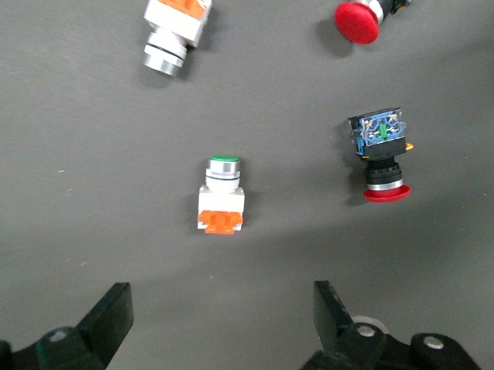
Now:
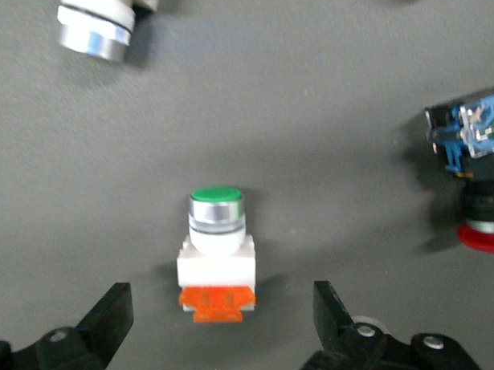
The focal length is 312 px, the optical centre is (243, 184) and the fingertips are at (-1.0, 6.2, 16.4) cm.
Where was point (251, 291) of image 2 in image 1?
[240, 216]
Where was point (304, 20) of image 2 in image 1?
[281, 61]
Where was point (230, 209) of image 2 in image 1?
[231, 166]
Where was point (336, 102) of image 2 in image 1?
[297, 109]
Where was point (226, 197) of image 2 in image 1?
[230, 159]
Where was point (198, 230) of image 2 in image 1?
[211, 177]
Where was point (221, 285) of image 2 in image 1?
[223, 211]
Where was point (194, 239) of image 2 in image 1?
[208, 182]
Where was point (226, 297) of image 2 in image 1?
[225, 218]
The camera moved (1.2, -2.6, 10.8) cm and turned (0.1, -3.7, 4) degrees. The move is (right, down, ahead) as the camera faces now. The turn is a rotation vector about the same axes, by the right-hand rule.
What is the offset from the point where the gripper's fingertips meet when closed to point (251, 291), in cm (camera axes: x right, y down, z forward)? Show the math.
In image 1: (240, 216)
Lens distortion: small
Without the rotation = (240, 216) rotated by (-0.1, 3.7, -4) degrees = (262, 216)
Shift in y = 216 - 291 = -75 px
Pixels from centre = 216 - 184 = 32 px
Depth = (focal length · move down - pixels from centre · move ahead) / shift = (312 · (-2.6) - 32 · 10.8) / (-75) = (-811.2 - 345.6) / (-75) = -1156.8 / (-75) = 15.4 cm
Right of the camera = (x - centre x) · depth / focal length = (251 - 243) · 15.4 / 312 = 0.4 cm
Down from the camera = (y - centre y) · depth / focal length = (291 - 184) · 15.4 / 312 = 5.3 cm
Offset = (right, down, depth) - fingertips = (0.4, 5.3, 15.4) - (-1.0, 6.2, 16.4) = (1.4, -0.9, -1.0) cm
If I closed now, would that point be between the fingertips? yes
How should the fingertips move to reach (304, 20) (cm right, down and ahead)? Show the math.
In image 1: (281, 61)
Lens distortion: small
Without the rotation = (281, 61) rotated by (-0.1, 3.7, -4) degrees = (293, 57)
Shift in y = 57 - 20 = 37 px
Pixels from centre = 57 - 184 = -127 px
Depth = (focal length · move down - pixels from centre · move ahead) / shift = (312 · (-2.6) - (-127) · 10.8) / 37 = (-811.2 - (-1371.6)) / 37 = 560.4 / 37 = 15.1 cm
Right of the camera = (x - centre x) · depth / focal length = (304 - 243) · 15.1 / 312 = 3.0 cm
Down from the camera = (y - centre y) · depth / focal length = (20 - 184) · 15.1 / 312 = -7.9 cm
Offset = (right, down, depth) - fingertips = (3.0, -7.9, 15.1) - (-1.0, 6.2, 16.4) = (4.0, -14.1, -1.3) cm
If I closed now, would that point be between the fingertips? no
